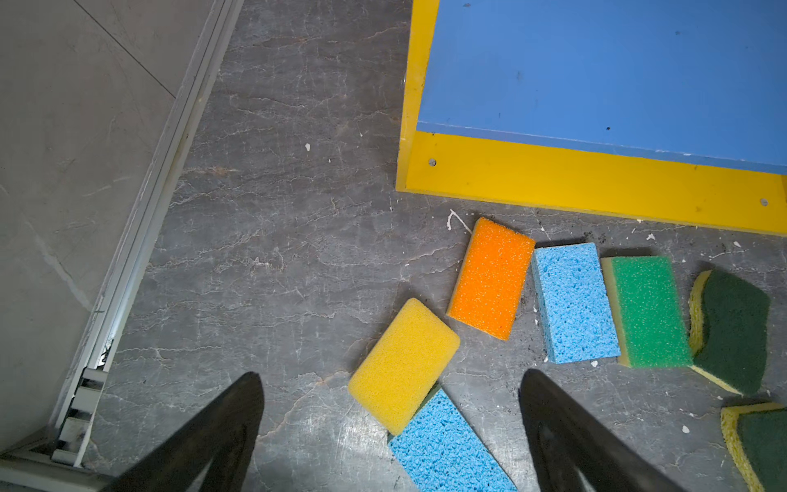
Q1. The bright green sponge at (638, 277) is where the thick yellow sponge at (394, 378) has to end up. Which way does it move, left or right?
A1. right

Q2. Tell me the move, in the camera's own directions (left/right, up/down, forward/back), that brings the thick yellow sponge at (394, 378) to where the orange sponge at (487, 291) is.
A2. 4.1 inches right / 3.1 inches up / 1.1 inches forward

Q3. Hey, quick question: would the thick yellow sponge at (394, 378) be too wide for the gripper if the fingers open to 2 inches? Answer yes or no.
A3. yes

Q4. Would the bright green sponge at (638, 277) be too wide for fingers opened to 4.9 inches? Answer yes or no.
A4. no

